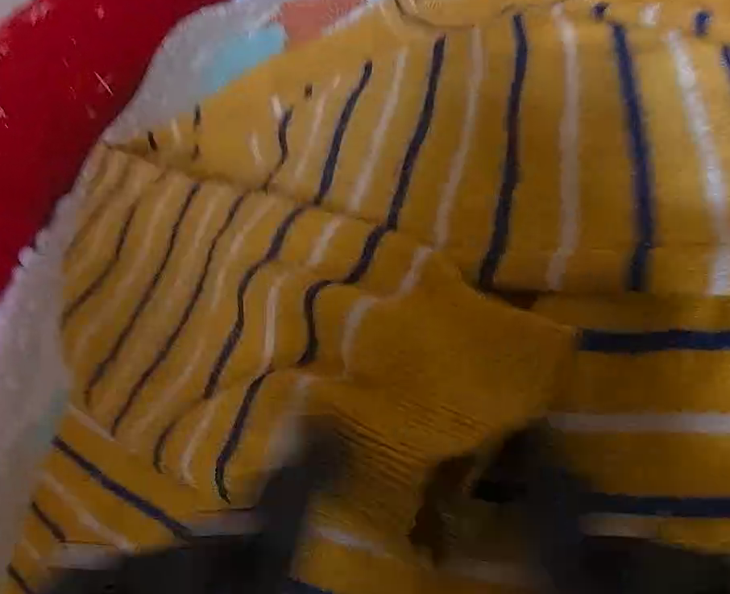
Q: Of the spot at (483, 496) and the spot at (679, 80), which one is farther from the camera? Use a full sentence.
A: Given the spot at (679, 80) and the spot at (483, 496), the farther one from the lens is the spot at (679, 80).
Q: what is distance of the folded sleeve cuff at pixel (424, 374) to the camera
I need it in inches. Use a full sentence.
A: The z-distance from the camera to the folded sleeve cuff at pixel (424, 374) is 4.8 inches.
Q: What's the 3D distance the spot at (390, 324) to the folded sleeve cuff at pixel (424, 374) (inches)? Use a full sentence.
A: The segment joining the spot at (390, 324) and the folded sleeve cuff at pixel (424, 374) has a length of 0.9 inches.
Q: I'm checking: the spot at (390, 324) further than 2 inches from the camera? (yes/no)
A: yes
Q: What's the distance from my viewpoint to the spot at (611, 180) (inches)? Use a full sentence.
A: The camera's distance to the spot at (611, 180) comes out to 5.0 inches.
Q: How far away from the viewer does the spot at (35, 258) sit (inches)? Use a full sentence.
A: From the viewpoint of this photo, the spot at (35, 258) is 15.7 inches away.
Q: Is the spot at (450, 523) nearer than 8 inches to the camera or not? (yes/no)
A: yes
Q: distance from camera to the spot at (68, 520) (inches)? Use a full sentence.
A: The spot at (68, 520) sits 7.3 inches from the camera.
